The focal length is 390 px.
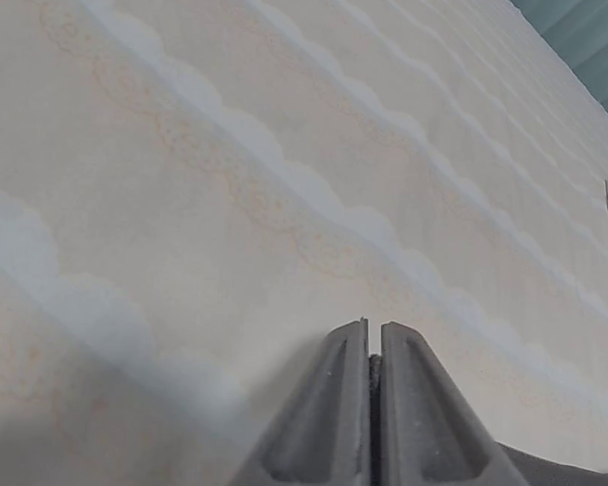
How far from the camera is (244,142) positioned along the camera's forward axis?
0.132 meters

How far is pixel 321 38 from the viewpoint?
0.611 feet

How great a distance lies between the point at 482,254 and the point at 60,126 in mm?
180

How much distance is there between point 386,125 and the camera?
185 mm

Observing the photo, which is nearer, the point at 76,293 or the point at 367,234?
the point at 76,293

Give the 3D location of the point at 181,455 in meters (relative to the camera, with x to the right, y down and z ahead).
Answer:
(-0.028, 0.049, 0.087)

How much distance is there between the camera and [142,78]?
0.118 meters

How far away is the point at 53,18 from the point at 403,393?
0.481ft

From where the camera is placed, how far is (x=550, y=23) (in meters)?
1.086

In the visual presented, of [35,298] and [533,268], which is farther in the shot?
[533,268]

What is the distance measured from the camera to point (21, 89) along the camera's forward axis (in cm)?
9.4

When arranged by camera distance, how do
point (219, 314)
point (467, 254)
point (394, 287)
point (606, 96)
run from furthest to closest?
point (606, 96) → point (467, 254) → point (394, 287) → point (219, 314)

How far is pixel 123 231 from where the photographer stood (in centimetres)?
9.9

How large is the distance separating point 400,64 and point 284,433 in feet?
0.731

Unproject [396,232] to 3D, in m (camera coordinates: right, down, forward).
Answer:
(0.037, -0.004, 0.155)

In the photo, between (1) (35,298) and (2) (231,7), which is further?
(2) (231,7)

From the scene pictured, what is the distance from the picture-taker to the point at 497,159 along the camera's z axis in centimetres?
24.4

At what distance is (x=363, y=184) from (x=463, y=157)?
0.096 metres

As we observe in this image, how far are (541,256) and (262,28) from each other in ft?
0.688

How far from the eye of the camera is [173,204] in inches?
4.33

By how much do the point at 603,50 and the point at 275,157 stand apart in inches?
63.25

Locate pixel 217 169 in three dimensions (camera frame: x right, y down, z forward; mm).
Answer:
(-28, -22, 122)

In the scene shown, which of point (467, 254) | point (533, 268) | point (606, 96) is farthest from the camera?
point (606, 96)
